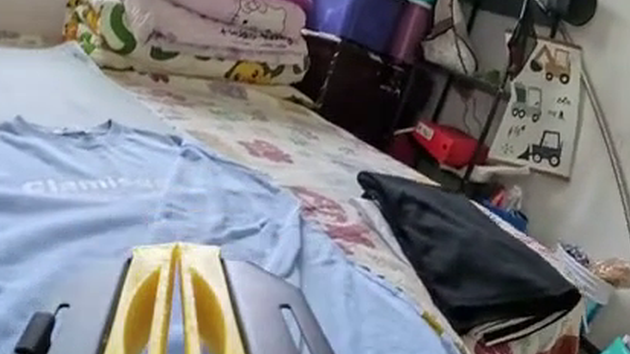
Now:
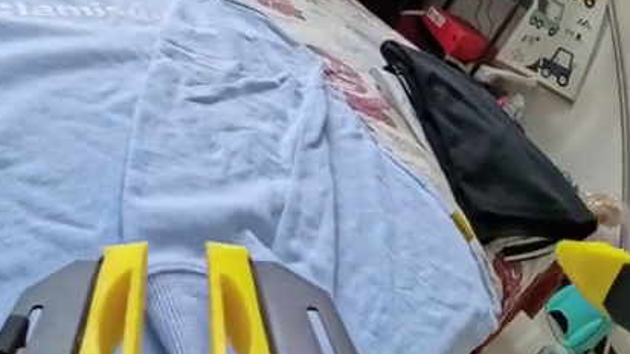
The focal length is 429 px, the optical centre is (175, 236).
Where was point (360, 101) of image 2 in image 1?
[341, 229]
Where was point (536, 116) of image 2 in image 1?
[536, 201]
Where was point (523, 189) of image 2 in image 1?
[496, 279]
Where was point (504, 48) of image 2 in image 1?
[493, 144]
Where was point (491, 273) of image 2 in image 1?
out of view
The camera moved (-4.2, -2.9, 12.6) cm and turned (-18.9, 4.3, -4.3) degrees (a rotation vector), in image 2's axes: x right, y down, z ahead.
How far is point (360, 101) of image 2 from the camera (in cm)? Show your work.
In image 1: (341, 229)
Lens distortion: too large to triangulate
Estimated depth ≈ 71.4 cm
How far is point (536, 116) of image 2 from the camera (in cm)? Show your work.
In image 1: (536, 201)
Lens distortion: too large to triangulate
Estimated depth ≈ 183.6 cm
